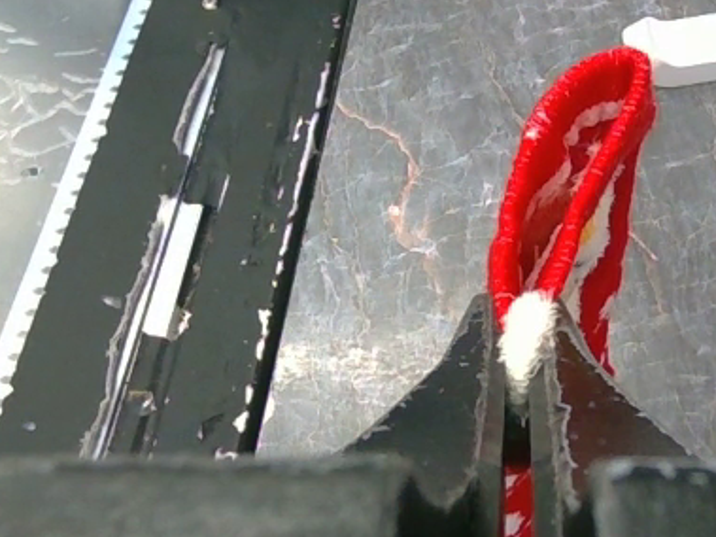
### Which is at less depth: point (463, 418) or point (641, 507)?
Point (641, 507).

### Measure how far point (148, 116) and point (382, 405) are from each other. (in cm)
21.0 cm.

### At what distance from the camera does point (382, 405) appear in cm?
36.9 cm.

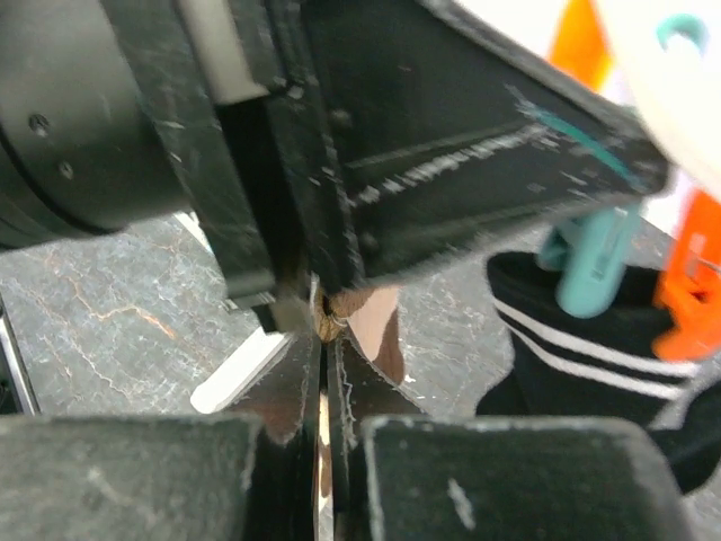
### Which is at less depth: point (643, 387) or point (157, 281)?
Point (643, 387).

### Measure how far point (576, 240) and point (157, 281) are from each other. (in cm)
56.7 cm.

### At what distance from the camera does point (237, 157) appear in cm?
8.4 cm.

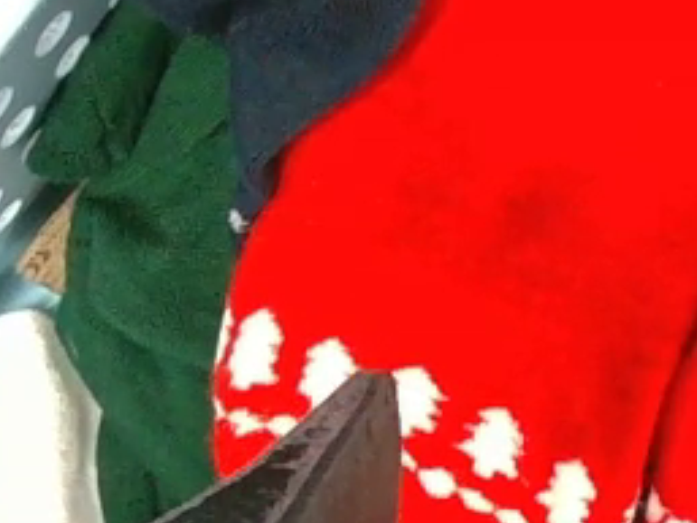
### Which is at less depth: point (408, 350) or point (191, 378)?
Point (408, 350).

### Measure how far point (299, 158) and point (627, 356) are from each other. (in cm)
6.0 cm.

### At what distance from the camera does point (467, 478) appear in cm?
18.9 cm.

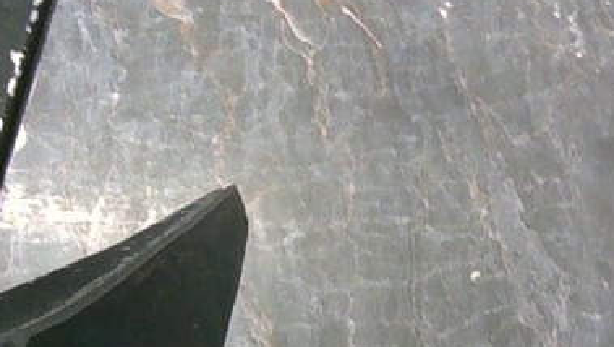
### Which is at less depth: point (7, 222) or point (110, 282)?
Point (110, 282).

### Measure how far point (23, 20) and point (381, 304) are from each other. (in cm)
22.8 cm.

### At what distance from the camera does point (23, 20) appear in cm?
38.1 cm.

